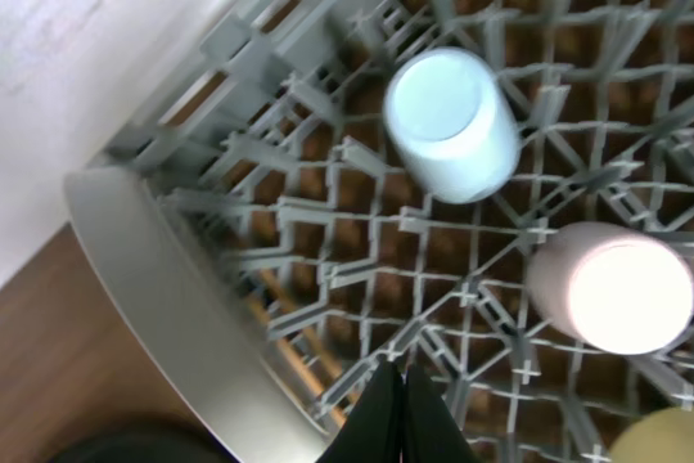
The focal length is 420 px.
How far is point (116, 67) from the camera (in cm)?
31.0
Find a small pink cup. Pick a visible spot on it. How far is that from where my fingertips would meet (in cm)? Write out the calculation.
Where the fingertips would meet: pixel (398, 383), depth ≈ 9.5 cm
Small pink cup: pixel (611, 282), depth ≈ 19.7 cm
Forward = object depth − fingertip depth = 19.7 − 9.5 = 10.2 cm
Right of the fingertips ≈ 10.0 cm
Down from the fingertips ≈ -1.0 cm
Total distance = √(forward² + right² + down²) = √(10.2² + 10.0² + (-1.0)²) = 14.3 cm
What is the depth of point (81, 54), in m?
0.285
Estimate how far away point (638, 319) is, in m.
0.193
